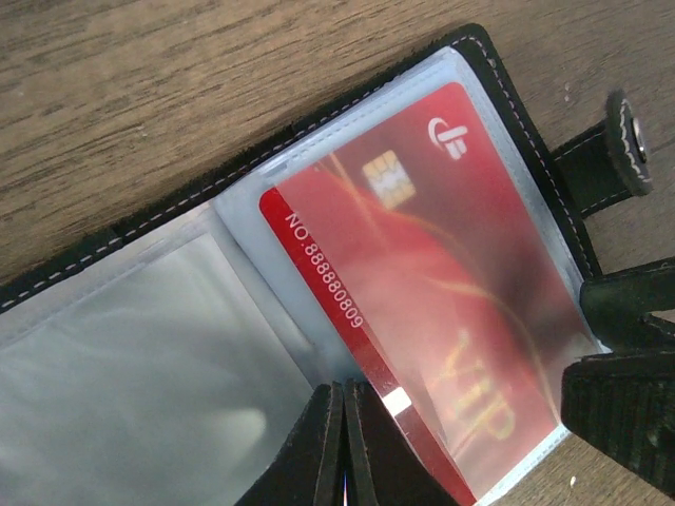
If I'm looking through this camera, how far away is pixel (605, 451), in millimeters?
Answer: 77 millimeters
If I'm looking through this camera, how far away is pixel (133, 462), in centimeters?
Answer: 8.0 centimeters
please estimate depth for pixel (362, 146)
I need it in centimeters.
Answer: 8.7 centimeters
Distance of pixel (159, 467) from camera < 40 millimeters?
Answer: nope
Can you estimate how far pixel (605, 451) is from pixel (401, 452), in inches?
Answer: 1.8 inches
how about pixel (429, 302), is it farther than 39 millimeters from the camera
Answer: yep
